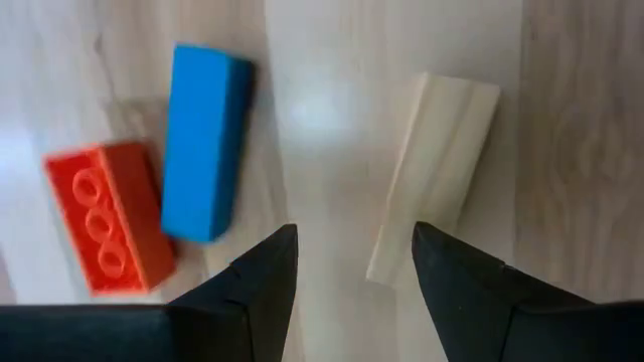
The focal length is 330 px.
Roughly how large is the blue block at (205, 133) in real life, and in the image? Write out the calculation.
Physical size: about 7.7 cm
Edge pixels: (195, 241), (214, 50)
Size in the image = sqrt((214 - 195)^2 + (241 - 50)^2) = 192 px
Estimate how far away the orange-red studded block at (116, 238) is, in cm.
14.0
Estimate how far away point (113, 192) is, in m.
0.130
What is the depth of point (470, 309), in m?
0.071
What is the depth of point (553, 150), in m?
0.114
